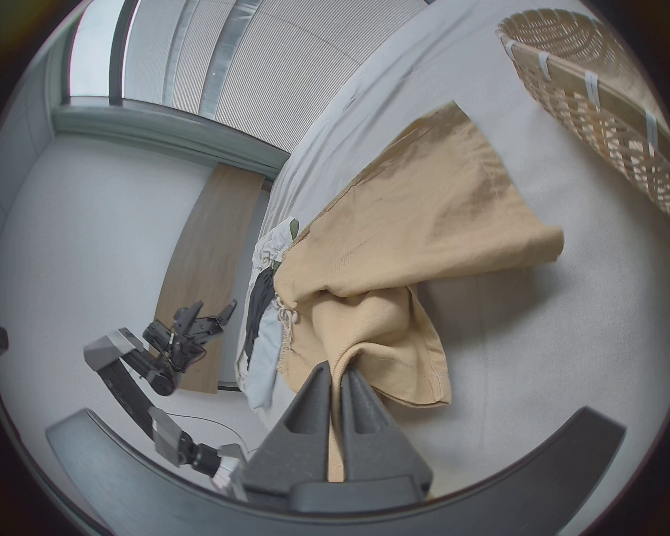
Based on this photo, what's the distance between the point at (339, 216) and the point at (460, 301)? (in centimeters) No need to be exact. approx 22 cm
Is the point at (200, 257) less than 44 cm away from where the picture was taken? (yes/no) no
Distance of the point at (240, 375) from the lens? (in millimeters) 695 mm.
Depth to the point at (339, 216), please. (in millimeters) Maybe 292 mm.
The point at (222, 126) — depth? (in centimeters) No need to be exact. Roughly 91 cm.
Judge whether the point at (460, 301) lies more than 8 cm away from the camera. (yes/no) yes
